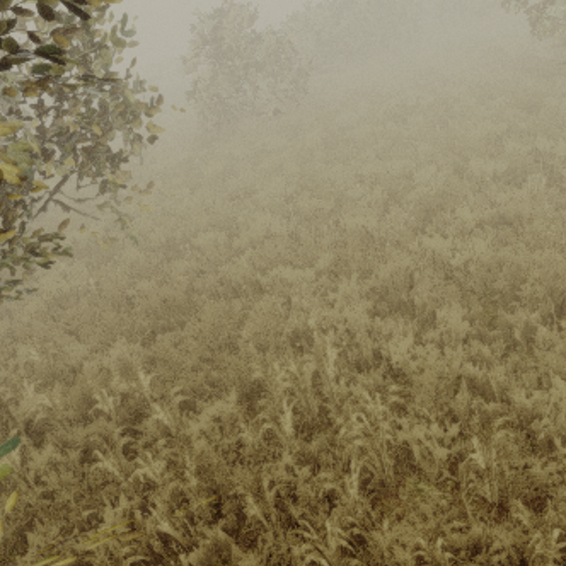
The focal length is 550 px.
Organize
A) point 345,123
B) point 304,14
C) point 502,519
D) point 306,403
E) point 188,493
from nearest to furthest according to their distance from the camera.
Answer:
point 502,519 → point 188,493 → point 306,403 → point 345,123 → point 304,14

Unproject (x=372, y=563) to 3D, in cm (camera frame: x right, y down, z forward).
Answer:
(55, 173, 336)

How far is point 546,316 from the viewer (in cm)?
535

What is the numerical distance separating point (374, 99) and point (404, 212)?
7.26 meters

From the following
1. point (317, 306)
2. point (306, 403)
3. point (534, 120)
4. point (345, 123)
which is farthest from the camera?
point (345, 123)

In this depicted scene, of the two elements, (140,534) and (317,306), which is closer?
(140,534)

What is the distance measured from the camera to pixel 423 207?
761 cm

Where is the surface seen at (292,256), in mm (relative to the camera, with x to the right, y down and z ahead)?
(131, -379, 7612)

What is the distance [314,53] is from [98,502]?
19411 mm

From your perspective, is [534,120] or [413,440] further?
[534,120]

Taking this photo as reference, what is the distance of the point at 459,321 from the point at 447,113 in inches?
306

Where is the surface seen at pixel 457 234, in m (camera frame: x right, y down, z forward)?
(2.31, -0.65, 7.18)

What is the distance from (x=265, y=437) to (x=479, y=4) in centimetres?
2386

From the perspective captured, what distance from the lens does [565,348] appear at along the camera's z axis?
176 inches

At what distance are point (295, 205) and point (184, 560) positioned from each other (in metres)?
6.92

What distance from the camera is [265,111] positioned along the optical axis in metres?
16.6

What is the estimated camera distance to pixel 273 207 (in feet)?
31.0

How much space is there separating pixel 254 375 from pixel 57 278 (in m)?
5.27

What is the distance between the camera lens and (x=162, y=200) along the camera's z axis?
39.3 feet

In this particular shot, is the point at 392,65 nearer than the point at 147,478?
No

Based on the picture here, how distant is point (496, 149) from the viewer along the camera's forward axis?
31.5 ft

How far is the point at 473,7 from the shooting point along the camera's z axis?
22288 millimetres

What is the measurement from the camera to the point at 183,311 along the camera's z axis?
7.28 metres
